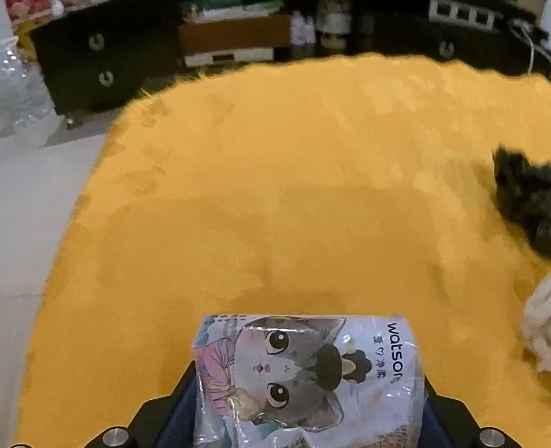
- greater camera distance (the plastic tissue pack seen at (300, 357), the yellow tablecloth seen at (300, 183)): The yellow tablecloth.
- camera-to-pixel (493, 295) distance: 16.6 cm.
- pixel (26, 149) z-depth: 113.6 cm.
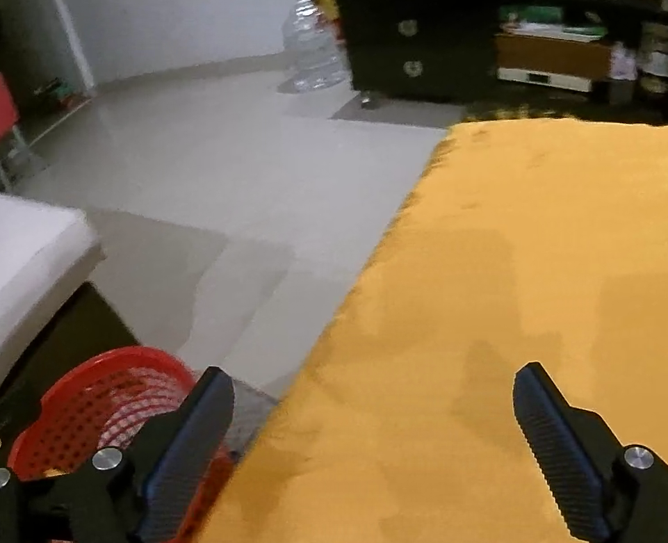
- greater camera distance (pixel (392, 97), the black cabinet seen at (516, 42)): Pixel (392, 97).
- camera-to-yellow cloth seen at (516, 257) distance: 31.3 cm.
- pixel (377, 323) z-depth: 30.0 cm.
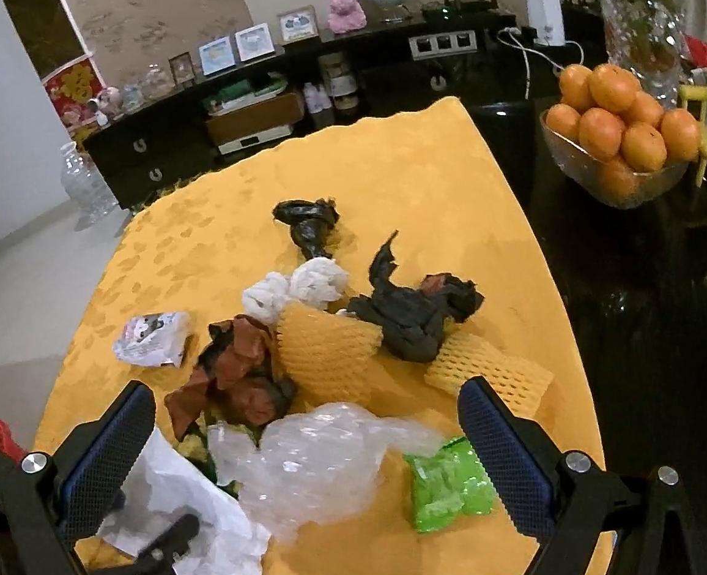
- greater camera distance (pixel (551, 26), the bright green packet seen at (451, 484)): Pixel (551, 26).
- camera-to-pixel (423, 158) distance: 45.1 cm.
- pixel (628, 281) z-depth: 25.7 cm.
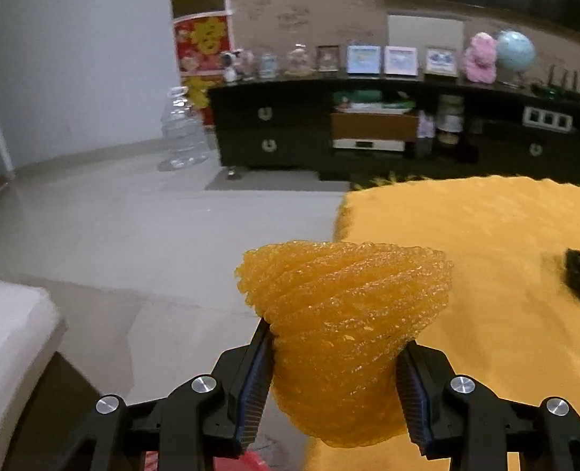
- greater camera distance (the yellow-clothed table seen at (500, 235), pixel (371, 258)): The yellow-clothed table seen at (500, 235).
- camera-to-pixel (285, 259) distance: 9.6 cm.
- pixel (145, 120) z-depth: 192.1 cm.
